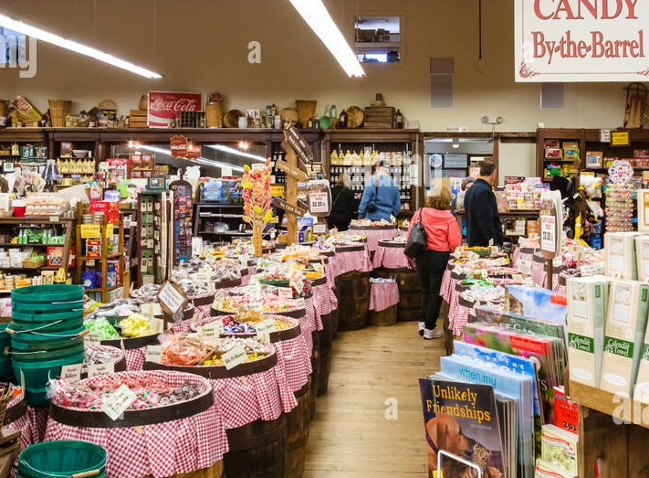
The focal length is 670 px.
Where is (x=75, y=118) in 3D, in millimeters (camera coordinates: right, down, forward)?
(-4614, -2271, 13086)

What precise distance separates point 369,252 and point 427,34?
220 inches

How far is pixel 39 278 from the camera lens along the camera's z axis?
320 inches

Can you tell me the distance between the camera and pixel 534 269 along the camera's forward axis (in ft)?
18.2

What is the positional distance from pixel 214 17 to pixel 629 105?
26.2ft

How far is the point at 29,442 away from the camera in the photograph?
2.78 metres

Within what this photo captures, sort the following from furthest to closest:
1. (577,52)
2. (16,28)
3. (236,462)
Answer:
(16,28) > (577,52) > (236,462)

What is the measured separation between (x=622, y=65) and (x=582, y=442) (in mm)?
2961

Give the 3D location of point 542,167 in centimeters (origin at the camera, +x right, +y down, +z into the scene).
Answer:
(402, -131, 1202)

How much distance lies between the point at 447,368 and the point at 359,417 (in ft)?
11.5

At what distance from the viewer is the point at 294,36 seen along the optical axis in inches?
510

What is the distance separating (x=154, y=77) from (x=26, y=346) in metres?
10.3

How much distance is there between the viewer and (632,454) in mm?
1815

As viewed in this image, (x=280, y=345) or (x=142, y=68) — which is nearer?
(x=280, y=345)

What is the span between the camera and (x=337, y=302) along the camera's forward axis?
7758mm

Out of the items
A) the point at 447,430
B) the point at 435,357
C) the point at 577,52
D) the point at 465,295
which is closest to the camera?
the point at 447,430

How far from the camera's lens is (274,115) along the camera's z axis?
12.7m

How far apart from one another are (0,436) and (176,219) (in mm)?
8103

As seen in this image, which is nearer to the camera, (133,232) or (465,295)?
(465,295)

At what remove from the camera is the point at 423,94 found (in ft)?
41.4

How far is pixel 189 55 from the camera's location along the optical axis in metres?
13.1

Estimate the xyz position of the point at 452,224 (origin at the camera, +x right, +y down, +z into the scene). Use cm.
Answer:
(141, -16, 730)

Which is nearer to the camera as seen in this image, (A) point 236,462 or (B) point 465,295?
(A) point 236,462
